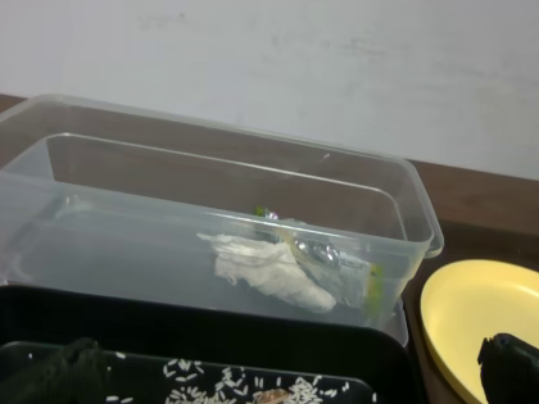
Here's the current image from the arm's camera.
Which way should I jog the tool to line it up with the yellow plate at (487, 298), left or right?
right
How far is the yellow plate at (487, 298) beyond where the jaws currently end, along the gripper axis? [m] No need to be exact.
0.23
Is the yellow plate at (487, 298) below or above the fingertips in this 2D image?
above
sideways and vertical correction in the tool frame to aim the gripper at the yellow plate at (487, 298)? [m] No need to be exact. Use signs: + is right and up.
0.17, -0.16
